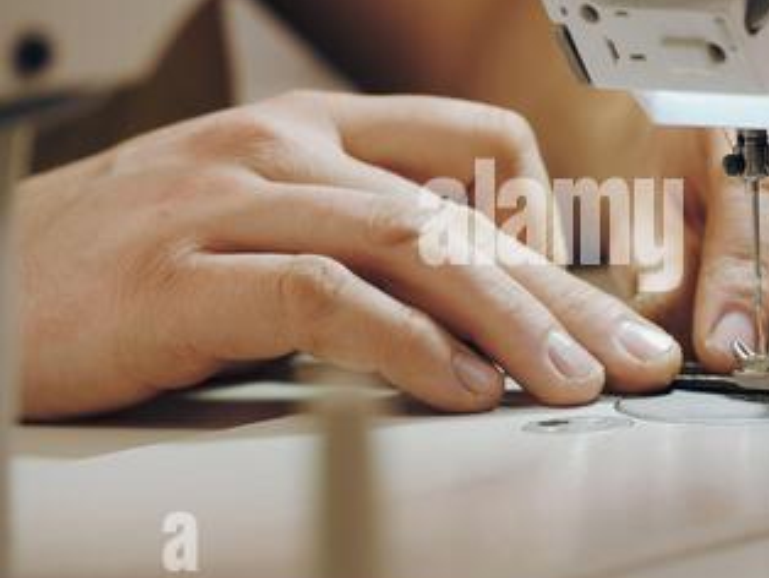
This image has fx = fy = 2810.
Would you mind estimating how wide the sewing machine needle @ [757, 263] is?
0.001 m

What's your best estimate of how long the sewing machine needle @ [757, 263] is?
0.039 m

